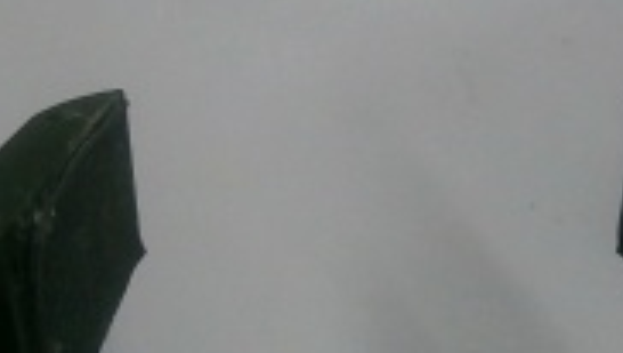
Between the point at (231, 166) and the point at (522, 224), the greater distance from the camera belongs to the point at (231, 166).
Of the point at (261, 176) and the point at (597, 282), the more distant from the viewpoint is the point at (261, 176).
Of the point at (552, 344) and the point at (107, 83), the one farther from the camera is the point at (107, 83).
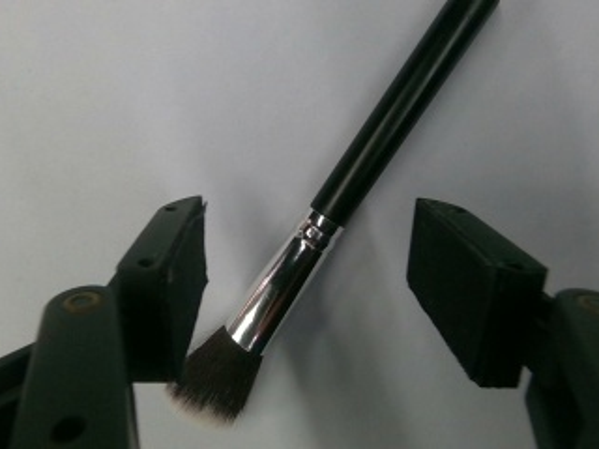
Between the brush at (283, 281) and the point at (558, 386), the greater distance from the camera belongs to the brush at (283, 281).
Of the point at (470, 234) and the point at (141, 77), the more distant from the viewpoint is the point at (141, 77).
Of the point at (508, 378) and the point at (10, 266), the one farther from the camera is the point at (10, 266).
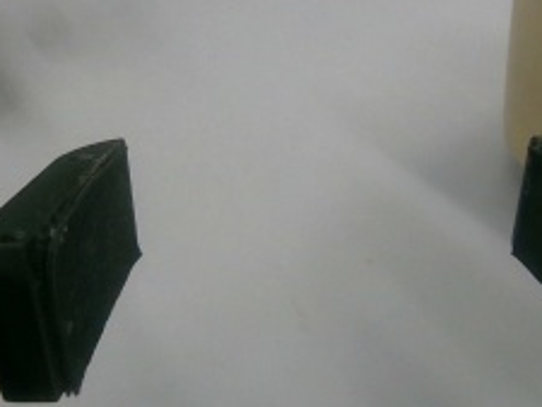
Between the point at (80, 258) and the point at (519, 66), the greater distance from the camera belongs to the point at (519, 66).
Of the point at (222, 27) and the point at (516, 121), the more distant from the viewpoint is the point at (222, 27).
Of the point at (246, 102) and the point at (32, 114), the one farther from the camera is the point at (32, 114).
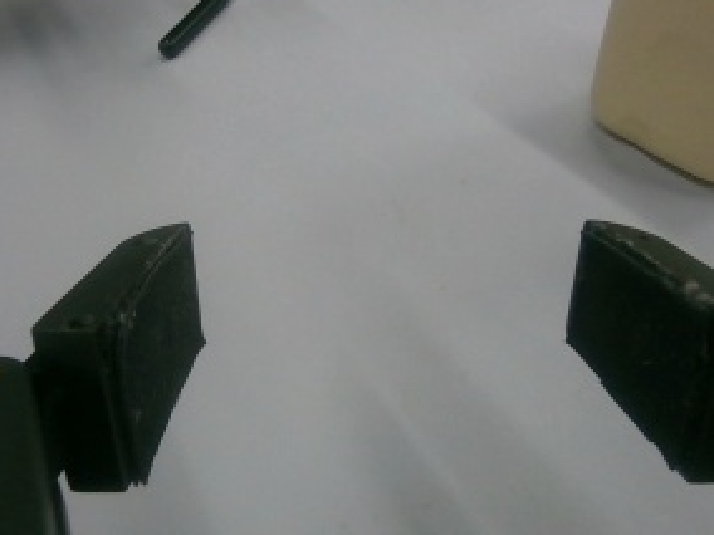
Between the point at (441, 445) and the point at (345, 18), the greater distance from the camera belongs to the point at (345, 18).
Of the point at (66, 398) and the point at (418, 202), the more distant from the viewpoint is the point at (418, 202).
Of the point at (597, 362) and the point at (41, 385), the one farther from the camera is the point at (597, 362).
